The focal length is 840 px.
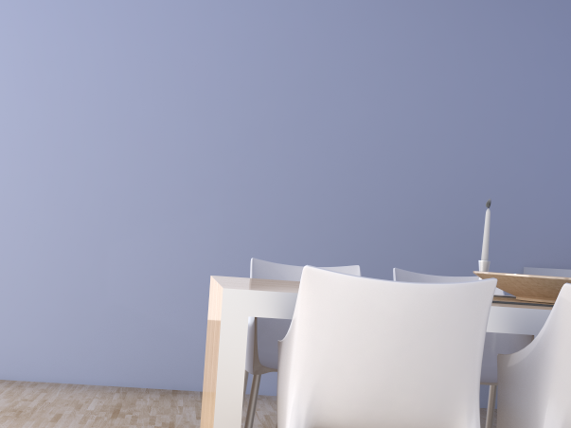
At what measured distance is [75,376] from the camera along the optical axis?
4.65 meters

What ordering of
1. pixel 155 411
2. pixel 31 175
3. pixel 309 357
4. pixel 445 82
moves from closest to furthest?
pixel 309 357 → pixel 155 411 → pixel 31 175 → pixel 445 82

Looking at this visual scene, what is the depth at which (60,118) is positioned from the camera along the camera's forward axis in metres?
4.70

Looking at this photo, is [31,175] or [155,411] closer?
[155,411]

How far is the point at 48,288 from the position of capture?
15.3 ft

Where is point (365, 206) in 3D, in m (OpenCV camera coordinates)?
(0.46, -0.04, 4.89)

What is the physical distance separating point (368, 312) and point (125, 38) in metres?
3.35

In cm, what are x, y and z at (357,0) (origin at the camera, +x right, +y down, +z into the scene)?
(41, -122, 494)

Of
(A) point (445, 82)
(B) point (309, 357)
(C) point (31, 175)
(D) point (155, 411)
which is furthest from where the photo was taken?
(A) point (445, 82)

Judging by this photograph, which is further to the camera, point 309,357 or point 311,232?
point 311,232

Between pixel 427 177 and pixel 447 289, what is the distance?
3155 mm

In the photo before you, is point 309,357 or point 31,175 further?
point 31,175

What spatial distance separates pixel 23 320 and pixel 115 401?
820mm

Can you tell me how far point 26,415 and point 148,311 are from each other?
113cm

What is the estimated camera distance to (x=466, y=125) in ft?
16.4

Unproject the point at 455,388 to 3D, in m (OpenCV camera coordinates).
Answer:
(0.38, 0.40, 1.90)

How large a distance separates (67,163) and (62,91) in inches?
15.9

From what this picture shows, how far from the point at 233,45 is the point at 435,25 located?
1.17 metres

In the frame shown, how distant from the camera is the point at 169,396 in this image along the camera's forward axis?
14.8 feet

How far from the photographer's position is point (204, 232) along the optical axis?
188 inches

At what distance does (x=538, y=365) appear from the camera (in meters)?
2.01

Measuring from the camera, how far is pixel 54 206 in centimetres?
468

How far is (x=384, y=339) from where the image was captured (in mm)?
1838
